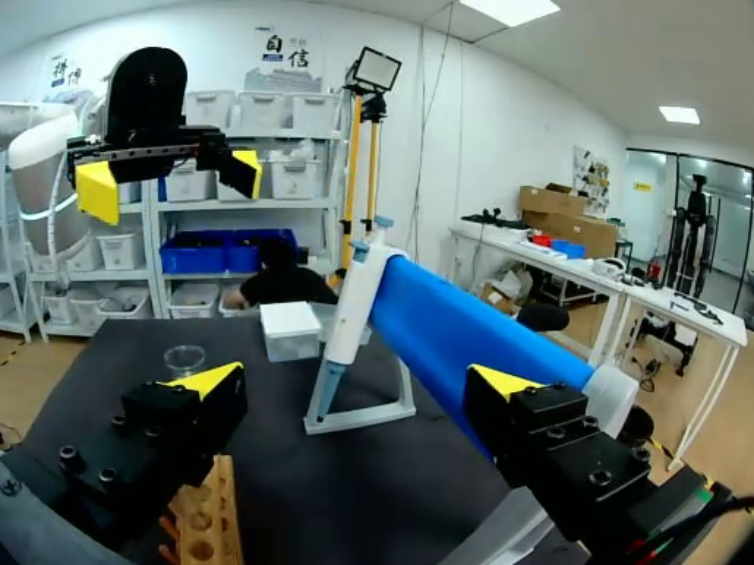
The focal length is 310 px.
### how wide is the white box at pixel <290, 324>, more than 50 millimetres? True or false?
True

### How far does the camera sit from the white box at pixel <290, 324>? (Unit: mm) Leave out the unit.
568

